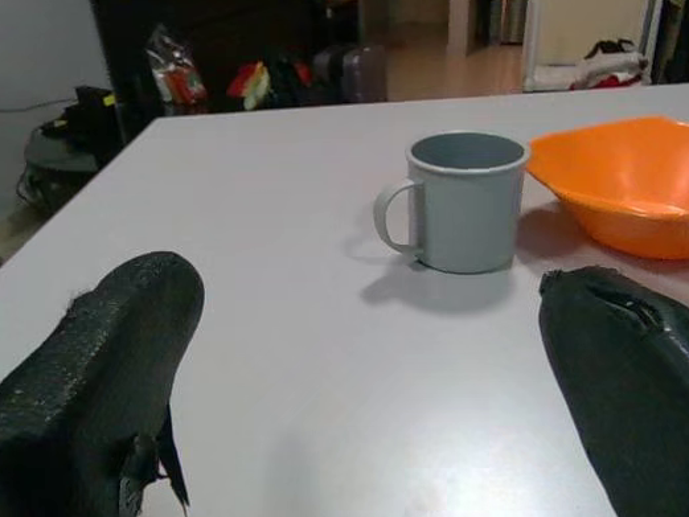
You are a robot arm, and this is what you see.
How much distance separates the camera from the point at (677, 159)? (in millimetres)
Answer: 436 millimetres
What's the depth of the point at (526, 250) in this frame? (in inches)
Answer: 15.7 inches
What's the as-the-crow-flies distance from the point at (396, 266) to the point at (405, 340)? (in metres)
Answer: 0.081 metres
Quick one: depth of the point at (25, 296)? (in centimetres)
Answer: 38.8 centimetres
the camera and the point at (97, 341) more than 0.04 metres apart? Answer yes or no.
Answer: Yes
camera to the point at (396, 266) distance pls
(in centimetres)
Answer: 39.4 centimetres
